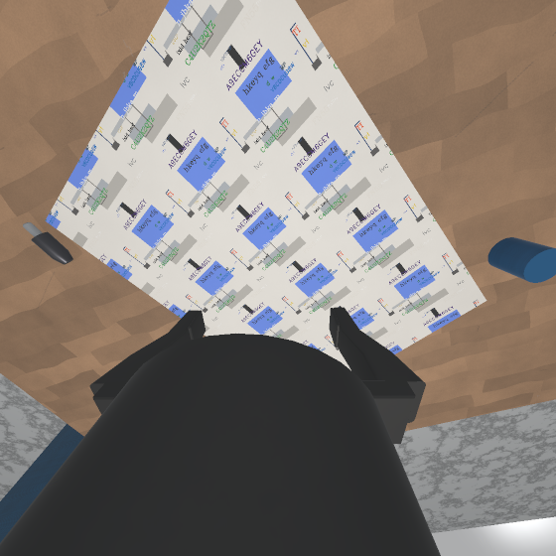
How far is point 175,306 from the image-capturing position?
0.193 m

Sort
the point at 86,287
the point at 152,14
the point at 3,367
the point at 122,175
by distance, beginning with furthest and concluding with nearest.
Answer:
the point at 3,367 > the point at 86,287 > the point at 122,175 > the point at 152,14

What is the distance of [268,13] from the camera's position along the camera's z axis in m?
0.114

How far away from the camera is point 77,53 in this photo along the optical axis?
121 millimetres

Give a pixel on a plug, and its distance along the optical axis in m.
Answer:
(49,244), 0.159 m

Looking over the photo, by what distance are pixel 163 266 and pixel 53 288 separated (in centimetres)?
10.2

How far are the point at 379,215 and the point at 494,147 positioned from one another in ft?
0.259

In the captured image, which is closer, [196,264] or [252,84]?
[252,84]

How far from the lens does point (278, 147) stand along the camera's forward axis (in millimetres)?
140

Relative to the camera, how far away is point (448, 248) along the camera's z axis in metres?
0.169

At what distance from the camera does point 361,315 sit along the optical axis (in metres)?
0.197

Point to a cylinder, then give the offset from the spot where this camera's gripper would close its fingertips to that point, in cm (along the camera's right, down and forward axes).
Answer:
(524, 259), offset (17.4, -3.4, 3.3)

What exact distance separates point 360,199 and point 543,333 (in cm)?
22.7

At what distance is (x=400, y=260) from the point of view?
17.4 centimetres

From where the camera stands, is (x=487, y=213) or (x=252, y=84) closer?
(x=252, y=84)

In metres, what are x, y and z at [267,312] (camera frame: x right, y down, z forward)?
(-0.009, 0.031, 0.196)

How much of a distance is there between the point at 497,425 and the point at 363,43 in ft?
9.114

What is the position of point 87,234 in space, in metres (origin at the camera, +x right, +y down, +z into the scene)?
(-0.146, -0.033, 0.166)

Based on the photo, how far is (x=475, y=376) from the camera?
230mm
